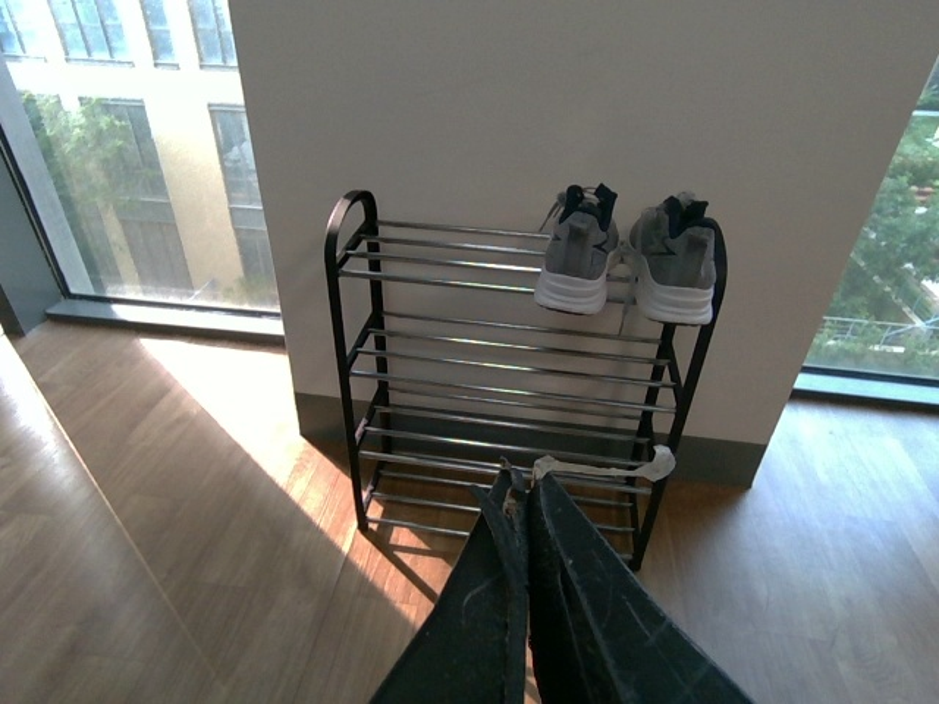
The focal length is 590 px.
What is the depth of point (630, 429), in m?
1.081
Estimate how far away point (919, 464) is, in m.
1.127
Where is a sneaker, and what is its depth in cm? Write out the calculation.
Location: (581, 253)
Opposite edges: (568, 311), (597, 187)
Size in pixels = √((597 − 568)² + (311 − 187)²) = 127 px
True size ≈ 14.2 cm
Distance from the camera = focal length × true size ÷ size in pixels = 590 × 14.2 ÷ 127 = 66.0 cm
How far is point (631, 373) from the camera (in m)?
1.003
